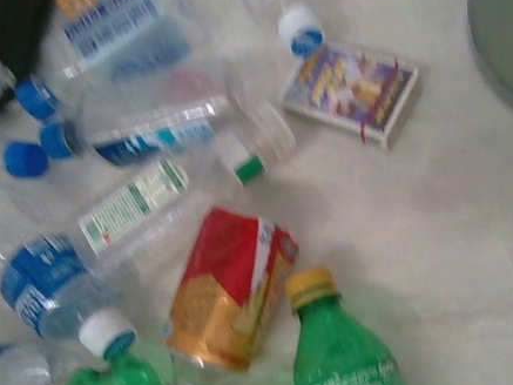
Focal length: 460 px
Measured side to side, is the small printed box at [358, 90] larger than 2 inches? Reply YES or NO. YES
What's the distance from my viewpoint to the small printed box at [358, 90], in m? The camera is 0.327 metres from the small printed box at [358, 90].
